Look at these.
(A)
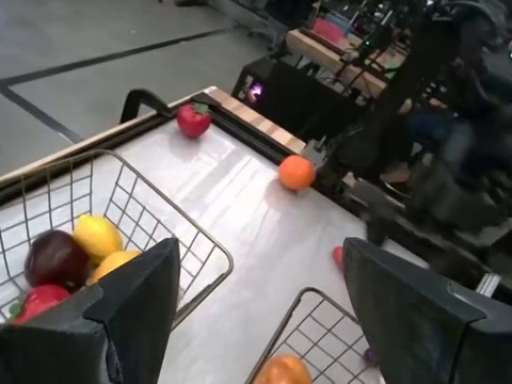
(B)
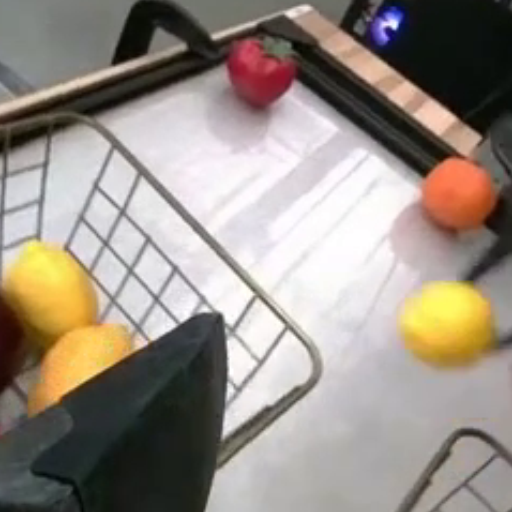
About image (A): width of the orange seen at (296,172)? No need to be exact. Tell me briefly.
It measures about 81 millimeters.
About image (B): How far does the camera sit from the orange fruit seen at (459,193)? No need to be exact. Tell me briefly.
Maybe 726 millimeters.
